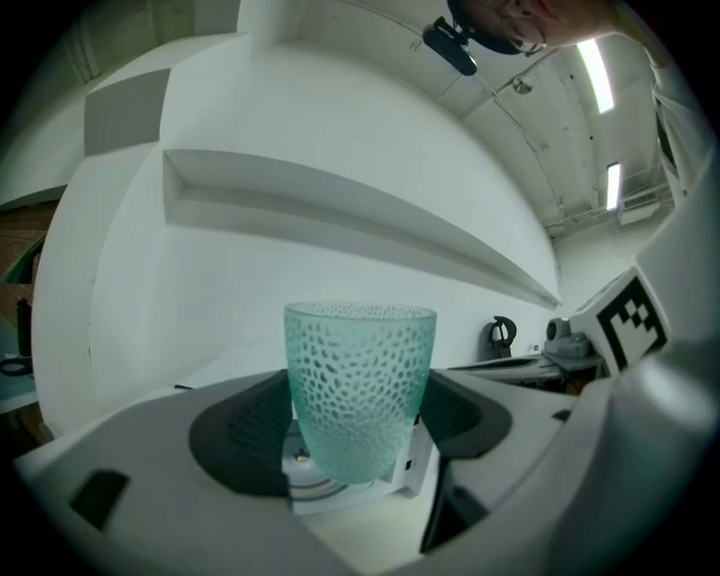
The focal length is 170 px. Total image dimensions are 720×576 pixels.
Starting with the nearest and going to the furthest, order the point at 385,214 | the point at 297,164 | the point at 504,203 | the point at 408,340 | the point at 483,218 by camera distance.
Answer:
the point at 408,340 → the point at 297,164 → the point at 385,214 → the point at 483,218 → the point at 504,203

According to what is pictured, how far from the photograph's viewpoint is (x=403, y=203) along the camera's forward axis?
1.605ft

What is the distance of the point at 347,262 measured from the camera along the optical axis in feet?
1.765

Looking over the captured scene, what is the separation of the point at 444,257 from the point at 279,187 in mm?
739

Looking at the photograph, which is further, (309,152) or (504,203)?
(504,203)

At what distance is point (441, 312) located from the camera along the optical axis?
69.6cm

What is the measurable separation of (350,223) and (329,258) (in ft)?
0.506

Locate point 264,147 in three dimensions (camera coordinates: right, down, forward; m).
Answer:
(-0.233, -0.345, 0.313)

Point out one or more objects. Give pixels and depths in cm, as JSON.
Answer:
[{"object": "white wall shelf", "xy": [339, 213], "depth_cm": 55.0}, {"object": "cup", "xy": [360, 383], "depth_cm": 5.2}]

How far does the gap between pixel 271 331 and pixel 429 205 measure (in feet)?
2.034

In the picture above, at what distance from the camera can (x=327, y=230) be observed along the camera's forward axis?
0.525m

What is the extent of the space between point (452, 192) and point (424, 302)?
0.465m

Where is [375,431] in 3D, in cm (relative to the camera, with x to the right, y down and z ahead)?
(0.6, 5.7, 5.6)

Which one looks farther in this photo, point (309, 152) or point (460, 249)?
point (460, 249)

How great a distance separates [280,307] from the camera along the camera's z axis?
435 millimetres

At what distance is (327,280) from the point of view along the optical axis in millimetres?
503

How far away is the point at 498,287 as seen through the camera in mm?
1008

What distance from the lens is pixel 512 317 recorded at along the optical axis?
1.083 metres
